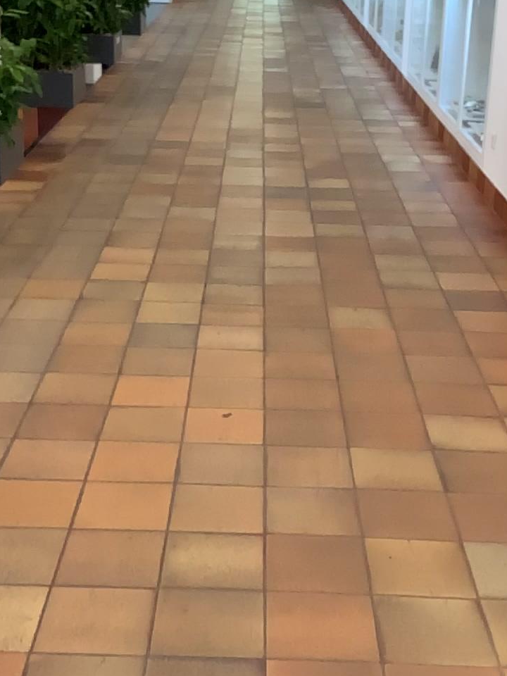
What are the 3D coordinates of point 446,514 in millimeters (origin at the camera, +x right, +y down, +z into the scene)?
(516, 470, 3088)

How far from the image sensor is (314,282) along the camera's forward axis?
16.0 feet

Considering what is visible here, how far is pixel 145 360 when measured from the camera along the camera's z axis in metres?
4.03

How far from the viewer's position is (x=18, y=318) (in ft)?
14.4

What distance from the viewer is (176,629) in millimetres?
2591

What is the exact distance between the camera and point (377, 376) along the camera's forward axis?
3.95 metres

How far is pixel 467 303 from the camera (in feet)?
15.3

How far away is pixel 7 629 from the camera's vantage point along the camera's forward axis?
2.57m

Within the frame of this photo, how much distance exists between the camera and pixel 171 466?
10.9 ft

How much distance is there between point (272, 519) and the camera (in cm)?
305
